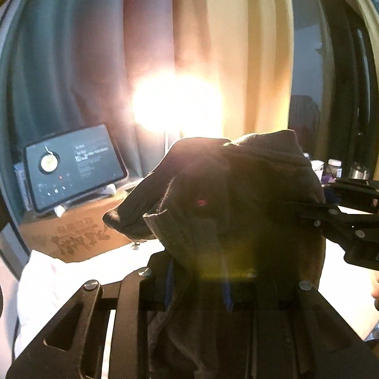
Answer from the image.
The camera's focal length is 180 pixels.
<question>The cardboard box at 77,233 is further than the dark garment at 229,204 by how much? Answer in cm. Format: JSON</question>
<answer>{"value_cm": 21.1}</answer>
<question>depth from camera for the surface at 191,79
Answer in cm. Format: JSON</question>
<answer>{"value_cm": 37.5}</answer>
<question>Looking at this photo, what's the depth of the surface at 192,103? Answer in cm. Format: JSON</question>
<answer>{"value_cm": 40.8}</answer>
<question>Which of the surface at 330,208 and the tablet at 74,166 is the camera farther from? Format: JSON</question>
<answer>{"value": "tablet at 74,166"}</answer>
<question>Would you say the surface at 63,163 lies more than 13 centimeters from where the camera is? Format: JSON</question>
<answer>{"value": true}</answer>
<question>Is the surface at 189,330 less than 20 centimeters away from where the picture was taken? Format: JSON</question>
<answer>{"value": true}</answer>
<question>Estimate the distance from the camera to the surface at 257,184. Answer in cm. Format: JSON</question>
<answer>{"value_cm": 11.8}</answer>
